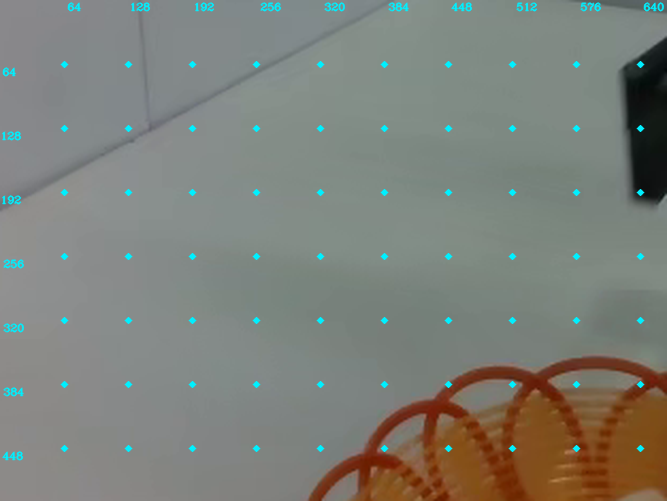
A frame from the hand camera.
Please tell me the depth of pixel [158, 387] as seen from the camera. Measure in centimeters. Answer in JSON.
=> {"estimate_cm": 48.4}
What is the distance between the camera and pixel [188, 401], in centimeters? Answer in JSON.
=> {"estimate_cm": 47.6}
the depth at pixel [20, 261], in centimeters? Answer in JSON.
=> {"estimate_cm": 57.7}
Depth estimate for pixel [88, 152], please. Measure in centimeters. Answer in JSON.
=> {"estimate_cm": 68.2}
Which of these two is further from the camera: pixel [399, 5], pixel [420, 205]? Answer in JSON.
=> {"estimate": "pixel [399, 5]"}
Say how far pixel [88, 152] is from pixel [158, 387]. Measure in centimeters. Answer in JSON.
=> {"estimate_cm": 23.0}
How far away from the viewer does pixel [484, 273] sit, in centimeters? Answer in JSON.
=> {"estimate_cm": 56.6}
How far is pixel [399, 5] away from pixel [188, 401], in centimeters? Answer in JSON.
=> {"estimate_cm": 54.1}
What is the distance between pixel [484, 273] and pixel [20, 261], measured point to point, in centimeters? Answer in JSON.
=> {"estimate_cm": 20.2}
